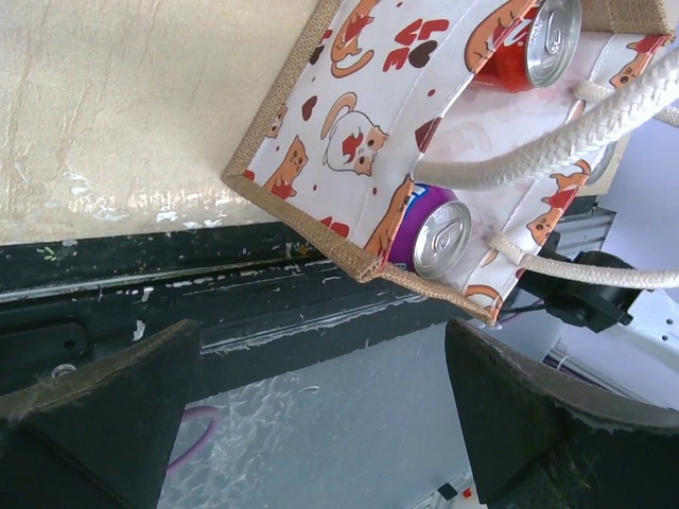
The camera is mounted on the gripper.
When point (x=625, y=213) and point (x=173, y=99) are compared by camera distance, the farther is point (x=625, y=213).
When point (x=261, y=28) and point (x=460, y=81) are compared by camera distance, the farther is point (x=261, y=28).
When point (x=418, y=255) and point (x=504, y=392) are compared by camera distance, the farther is point (x=418, y=255).
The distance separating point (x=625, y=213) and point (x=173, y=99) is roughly 757 millimetres.
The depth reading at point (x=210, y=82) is 250 millimetres.
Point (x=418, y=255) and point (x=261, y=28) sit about 171 millimetres from each other.
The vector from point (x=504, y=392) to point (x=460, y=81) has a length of 128 millimetres.
